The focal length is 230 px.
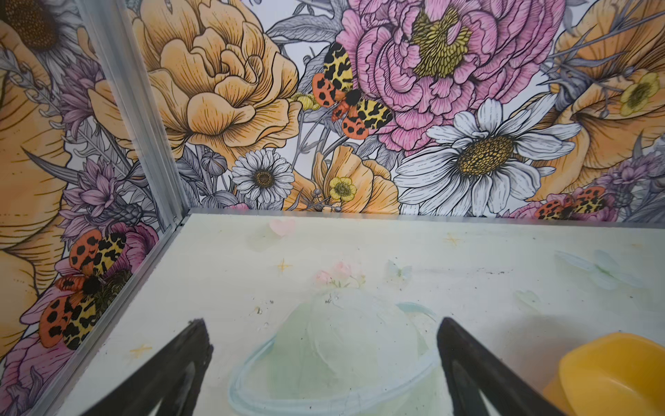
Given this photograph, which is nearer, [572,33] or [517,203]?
[572,33]

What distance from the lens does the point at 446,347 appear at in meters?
0.090

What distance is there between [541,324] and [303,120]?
47.7 cm

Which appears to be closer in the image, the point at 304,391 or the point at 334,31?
the point at 304,391

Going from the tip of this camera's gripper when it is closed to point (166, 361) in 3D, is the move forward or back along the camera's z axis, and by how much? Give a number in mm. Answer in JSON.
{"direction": "back", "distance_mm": 22}

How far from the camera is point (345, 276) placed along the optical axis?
385 mm

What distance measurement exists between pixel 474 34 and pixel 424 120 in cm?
13.5

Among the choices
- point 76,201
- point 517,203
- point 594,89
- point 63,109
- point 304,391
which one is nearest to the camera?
point 304,391

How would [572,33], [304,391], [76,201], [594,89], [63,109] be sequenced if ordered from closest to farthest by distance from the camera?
1. [304,391]
2. [63,109]
3. [76,201]
4. [572,33]
5. [594,89]

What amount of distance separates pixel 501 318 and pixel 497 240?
18.2 cm

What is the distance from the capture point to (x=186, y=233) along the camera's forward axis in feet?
1.473

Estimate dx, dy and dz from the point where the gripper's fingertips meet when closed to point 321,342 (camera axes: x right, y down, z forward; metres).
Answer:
(-0.005, 0.118, 0.205)

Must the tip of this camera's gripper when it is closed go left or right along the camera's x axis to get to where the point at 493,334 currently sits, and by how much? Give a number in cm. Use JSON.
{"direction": "right", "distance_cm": 22.9}

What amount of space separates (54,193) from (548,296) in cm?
71.2

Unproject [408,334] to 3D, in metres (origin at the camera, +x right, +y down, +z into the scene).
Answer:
(0.111, 0.166, 0.313)

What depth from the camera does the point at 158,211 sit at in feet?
1.594

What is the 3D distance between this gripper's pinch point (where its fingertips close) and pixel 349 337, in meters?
0.243

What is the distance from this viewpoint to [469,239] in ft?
1.535

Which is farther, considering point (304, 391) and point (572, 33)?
point (572, 33)

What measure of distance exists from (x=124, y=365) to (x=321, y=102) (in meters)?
0.439

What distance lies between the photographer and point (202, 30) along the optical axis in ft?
1.201

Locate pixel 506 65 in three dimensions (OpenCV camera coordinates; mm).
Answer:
(304, -215, 392)

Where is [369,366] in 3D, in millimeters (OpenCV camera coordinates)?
(52, 185, 279)

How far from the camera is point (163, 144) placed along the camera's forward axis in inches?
17.71

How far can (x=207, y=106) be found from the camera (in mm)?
426

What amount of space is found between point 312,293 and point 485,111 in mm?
431

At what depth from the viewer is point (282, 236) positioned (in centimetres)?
45.0
